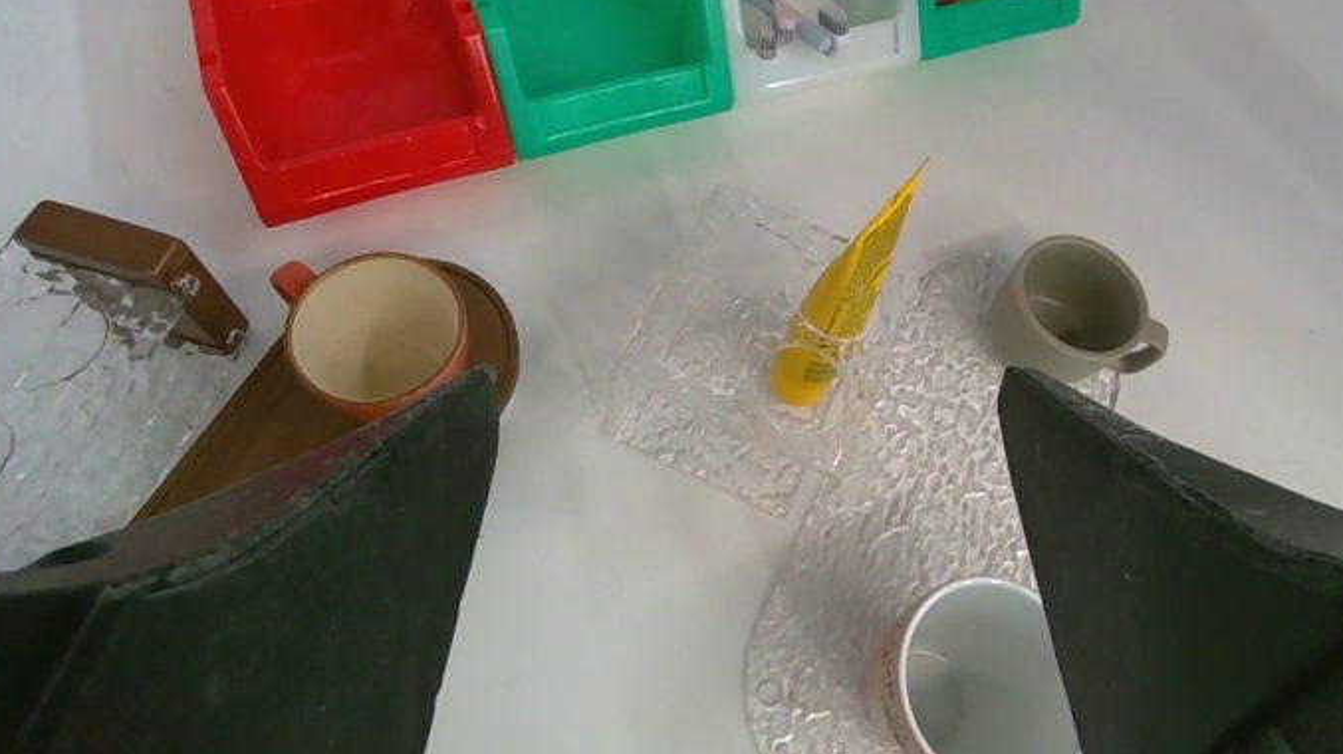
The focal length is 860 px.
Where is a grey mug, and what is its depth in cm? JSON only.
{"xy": [1070, 302], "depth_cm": 44.4}
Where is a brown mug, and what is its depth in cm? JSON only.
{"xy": [373, 328], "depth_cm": 32.7}
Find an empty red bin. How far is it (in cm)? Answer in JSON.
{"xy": [330, 24], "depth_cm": 48.7}
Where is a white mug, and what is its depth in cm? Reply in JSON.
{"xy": [973, 677], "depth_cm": 35.5}
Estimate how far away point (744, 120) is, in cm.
50.3
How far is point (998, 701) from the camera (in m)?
0.34
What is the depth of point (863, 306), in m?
0.35
